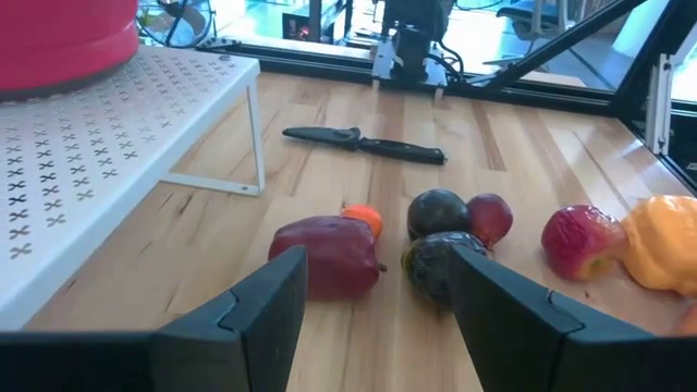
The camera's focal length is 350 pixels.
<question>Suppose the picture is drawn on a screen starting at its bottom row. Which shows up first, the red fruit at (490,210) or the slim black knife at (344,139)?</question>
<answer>The red fruit</answer>
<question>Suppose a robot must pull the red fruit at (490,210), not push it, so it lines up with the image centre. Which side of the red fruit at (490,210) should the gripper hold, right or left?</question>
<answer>Left</answer>
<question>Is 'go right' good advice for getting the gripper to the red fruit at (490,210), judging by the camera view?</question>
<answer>Yes</answer>
